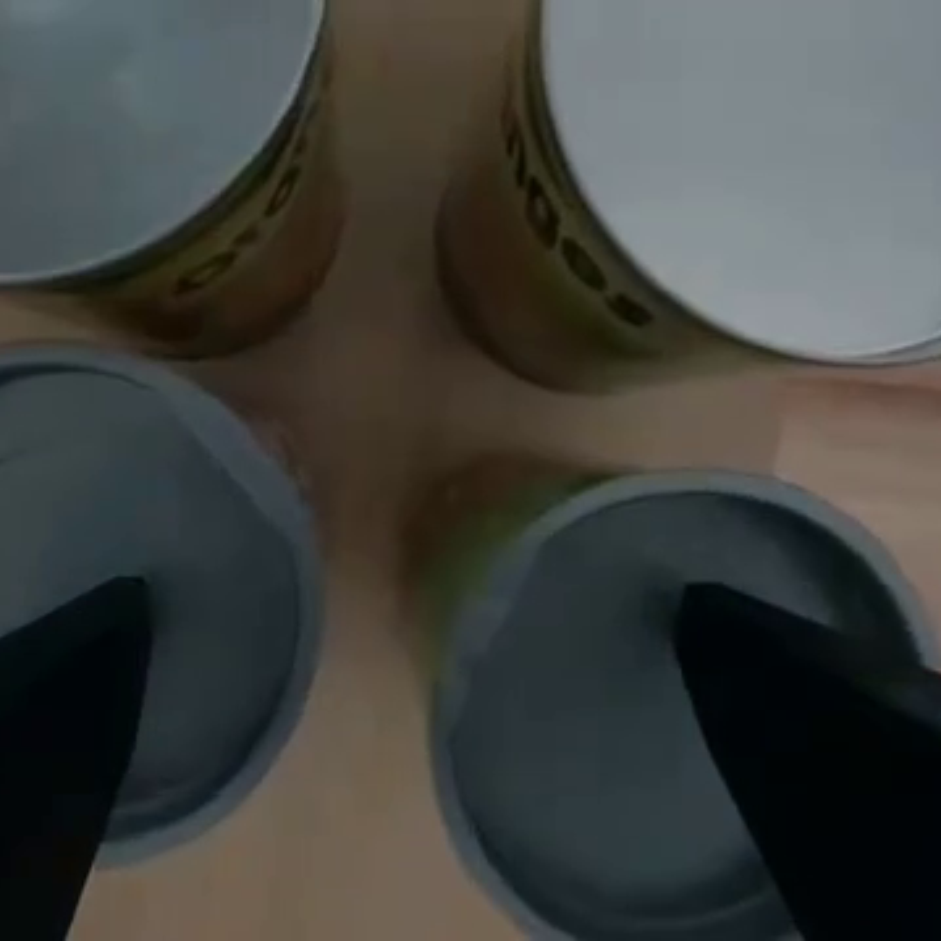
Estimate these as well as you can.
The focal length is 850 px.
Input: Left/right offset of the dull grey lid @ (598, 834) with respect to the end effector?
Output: That's 2.4 cm to the right.
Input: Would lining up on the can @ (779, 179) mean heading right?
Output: yes
